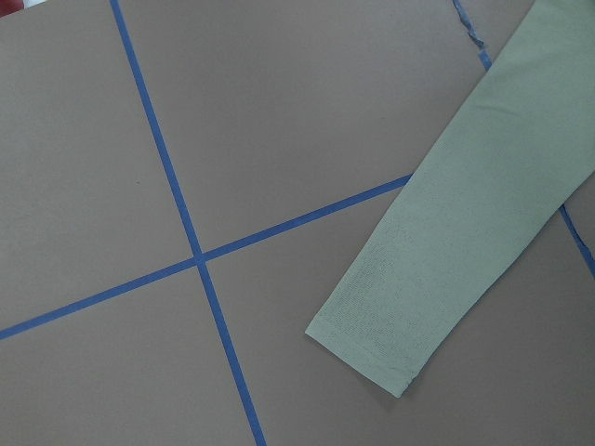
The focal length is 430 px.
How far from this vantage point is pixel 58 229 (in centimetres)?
50.1

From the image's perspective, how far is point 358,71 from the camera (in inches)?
20.53

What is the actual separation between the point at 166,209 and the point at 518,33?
47.2 centimetres

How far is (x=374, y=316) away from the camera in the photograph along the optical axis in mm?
467

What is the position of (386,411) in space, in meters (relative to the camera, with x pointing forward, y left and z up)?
(0.449, -0.092, -0.193)

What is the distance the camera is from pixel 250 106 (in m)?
0.519

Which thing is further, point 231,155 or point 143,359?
point 231,155

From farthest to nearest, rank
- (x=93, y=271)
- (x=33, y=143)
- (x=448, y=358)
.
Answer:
(x=33, y=143), (x=93, y=271), (x=448, y=358)

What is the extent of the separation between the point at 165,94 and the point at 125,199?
0.138m

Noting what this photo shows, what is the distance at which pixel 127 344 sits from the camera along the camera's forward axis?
0.474m

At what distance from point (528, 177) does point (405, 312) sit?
0.680 ft

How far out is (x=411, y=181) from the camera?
0.492m

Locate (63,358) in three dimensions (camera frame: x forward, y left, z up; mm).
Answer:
(474, 258, -146)

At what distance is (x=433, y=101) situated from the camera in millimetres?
511

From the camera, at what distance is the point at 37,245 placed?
1.637 ft

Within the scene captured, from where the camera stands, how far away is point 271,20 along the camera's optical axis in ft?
1.772

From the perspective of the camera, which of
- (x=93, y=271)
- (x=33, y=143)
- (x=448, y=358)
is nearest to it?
(x=448, y=358)

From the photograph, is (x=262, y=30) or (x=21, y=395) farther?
(x=262, y=30)

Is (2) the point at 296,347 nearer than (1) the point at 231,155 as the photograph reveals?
Yes

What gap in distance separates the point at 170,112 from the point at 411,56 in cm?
29.9

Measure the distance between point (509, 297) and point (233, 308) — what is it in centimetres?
29.8

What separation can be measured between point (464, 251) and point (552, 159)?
149mm

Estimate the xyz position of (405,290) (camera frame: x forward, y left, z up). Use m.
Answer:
(0.471, -0.117, -0.071)
